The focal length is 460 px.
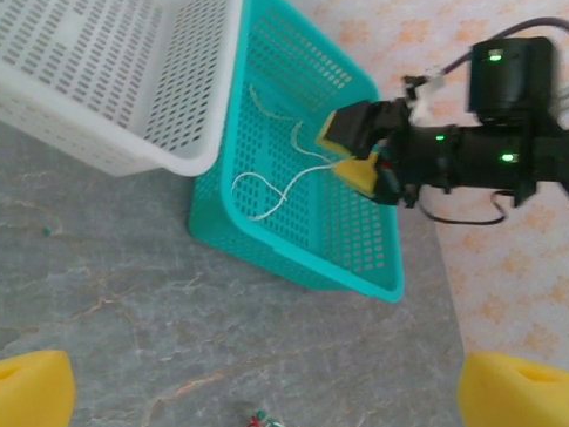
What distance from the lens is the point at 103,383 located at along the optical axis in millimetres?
352

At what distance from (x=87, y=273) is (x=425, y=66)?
66.5cm

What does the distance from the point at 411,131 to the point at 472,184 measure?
0.239 feet

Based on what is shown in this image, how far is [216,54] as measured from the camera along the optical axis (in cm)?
44.8

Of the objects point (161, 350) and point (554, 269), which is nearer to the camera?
point (161, 350)

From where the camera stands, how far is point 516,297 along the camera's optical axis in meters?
0.865

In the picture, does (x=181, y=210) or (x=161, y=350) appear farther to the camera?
(x=181, y=210)

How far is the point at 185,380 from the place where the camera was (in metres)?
0.405

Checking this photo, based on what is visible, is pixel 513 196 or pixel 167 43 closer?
pixel 513 196

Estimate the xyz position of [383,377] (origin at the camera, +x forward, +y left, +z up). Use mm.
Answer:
(615, -128, -214)

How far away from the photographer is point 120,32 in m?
0.488

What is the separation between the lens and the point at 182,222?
1.526ft

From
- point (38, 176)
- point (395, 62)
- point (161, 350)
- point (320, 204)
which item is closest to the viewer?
point (38, 176)

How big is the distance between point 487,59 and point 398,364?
431 mm

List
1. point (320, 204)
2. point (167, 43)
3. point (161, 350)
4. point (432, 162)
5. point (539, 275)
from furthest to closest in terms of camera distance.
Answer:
1. point (539, 275)
2. point (320, 204)
3. point (167, 43)
4. point (432, 162)
5. point (161, 350)

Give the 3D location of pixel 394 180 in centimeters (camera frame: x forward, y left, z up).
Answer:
(45.8, -10.8, 3.3)

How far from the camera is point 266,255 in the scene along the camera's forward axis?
17.95 inches

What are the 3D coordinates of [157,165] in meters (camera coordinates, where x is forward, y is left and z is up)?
(0.338, 0.095, 0.035)

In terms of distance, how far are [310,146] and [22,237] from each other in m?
0.433

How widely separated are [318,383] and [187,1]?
476 millimetres

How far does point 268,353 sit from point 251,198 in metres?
0.177

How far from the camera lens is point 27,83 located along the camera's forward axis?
0.279 metres

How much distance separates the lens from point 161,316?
409 millimetres
